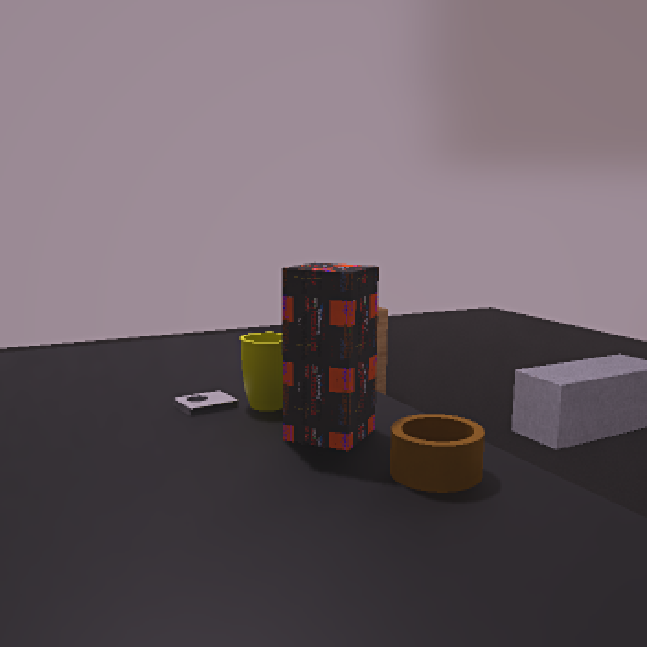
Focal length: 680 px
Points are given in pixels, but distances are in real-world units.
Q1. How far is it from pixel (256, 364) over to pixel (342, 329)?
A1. 7.4 inches

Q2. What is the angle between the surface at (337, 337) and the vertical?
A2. 0°

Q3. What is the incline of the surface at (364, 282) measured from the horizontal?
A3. 90°

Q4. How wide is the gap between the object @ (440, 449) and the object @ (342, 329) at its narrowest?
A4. 2.4 inches

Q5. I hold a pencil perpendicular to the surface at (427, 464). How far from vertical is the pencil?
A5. 90°

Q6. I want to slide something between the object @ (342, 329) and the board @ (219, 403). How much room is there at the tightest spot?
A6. 4.6 inches

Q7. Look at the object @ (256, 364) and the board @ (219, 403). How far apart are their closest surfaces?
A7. 0.5 inches

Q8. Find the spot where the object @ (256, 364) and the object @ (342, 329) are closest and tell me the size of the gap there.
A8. 2.1 inches

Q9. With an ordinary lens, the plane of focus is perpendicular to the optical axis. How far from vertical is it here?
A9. 11°

